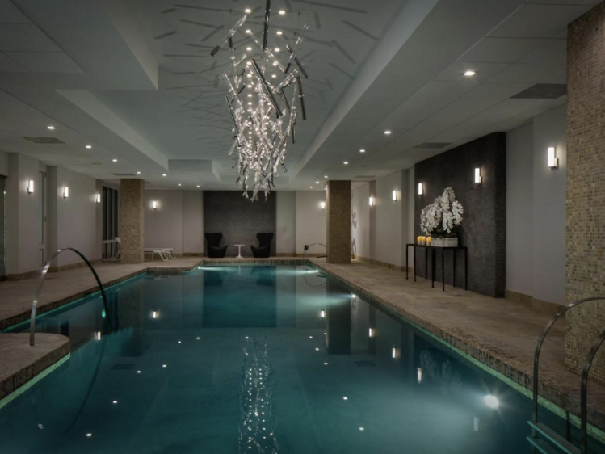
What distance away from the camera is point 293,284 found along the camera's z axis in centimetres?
1167

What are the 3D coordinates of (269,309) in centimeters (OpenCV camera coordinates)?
(-58, 145, 818)

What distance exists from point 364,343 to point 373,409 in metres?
2.09

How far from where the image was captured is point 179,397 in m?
3.89

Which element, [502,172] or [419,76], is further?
[502,172]

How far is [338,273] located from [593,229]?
9.50 meters

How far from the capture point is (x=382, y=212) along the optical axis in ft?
52.1

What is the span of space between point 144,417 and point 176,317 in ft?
13.2

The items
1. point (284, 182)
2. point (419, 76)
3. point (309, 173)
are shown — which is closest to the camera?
point (419, 76)

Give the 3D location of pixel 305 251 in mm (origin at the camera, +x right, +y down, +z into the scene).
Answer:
(149, 1130, 21406)

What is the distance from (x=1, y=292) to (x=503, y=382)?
8854 millimetres

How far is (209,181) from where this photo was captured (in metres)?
17.2

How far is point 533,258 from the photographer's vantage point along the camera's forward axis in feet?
24.4

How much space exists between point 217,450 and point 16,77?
4.83 metres

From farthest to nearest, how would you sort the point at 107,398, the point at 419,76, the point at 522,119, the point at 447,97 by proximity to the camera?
the point at 522,119 > the point at 447,97 > the point at 419,76 > the point at 107,398

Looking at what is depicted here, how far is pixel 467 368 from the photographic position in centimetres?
472

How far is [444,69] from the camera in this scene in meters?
5.01

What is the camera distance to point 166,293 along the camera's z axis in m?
10.1

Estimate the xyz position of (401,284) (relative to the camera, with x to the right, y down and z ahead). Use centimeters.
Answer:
(221, 129, 1040)

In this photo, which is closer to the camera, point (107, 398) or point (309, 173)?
point (107, 398)

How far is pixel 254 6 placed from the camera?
453 cm

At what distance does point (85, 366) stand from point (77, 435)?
1.77 m

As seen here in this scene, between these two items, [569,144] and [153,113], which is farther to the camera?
[153,113]
